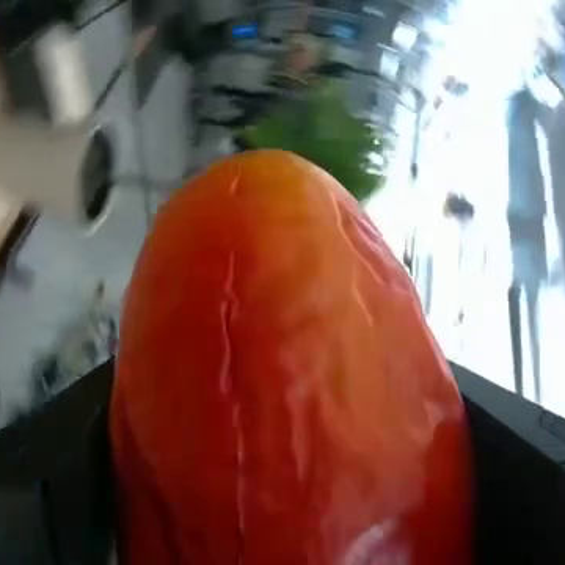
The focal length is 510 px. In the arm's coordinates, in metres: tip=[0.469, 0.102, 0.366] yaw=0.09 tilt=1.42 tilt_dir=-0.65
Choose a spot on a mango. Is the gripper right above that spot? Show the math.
Mango: at (289, 377)
Going straight down, the gripper lands: left of the picture
Offset right in the picture ≈ -0.013 m, ignoring height (the point only appears right of the landing spot because of the viewpoint)
Offset up in the picture ≈ 0.036 m
Picture right, in the arm's axes = (cos(yaw), sin(yaw)) = (cos(0.09), sin(0.09)) = (0.996, 0.090)
Picture up, in the arm's axes = (-sin(yaw), cos(yaw)) = (-0.090, 0.996)
Move = offset right · picture right + offset up · picture up = -0.013 · (0.996, 0.090) + 0.036 · (-0.090, 0.996) = (-0.016, 0.035) m
Goal = tip + move = (0.469, 0.102) + (-0.016, 0.035) = (0.453, 0.137) m
Length of the move = √((-0.016)² + 0.035²) = 0.038 m
Lined up (within 0.02 m)? 0.038 ≥ 0.02, so no
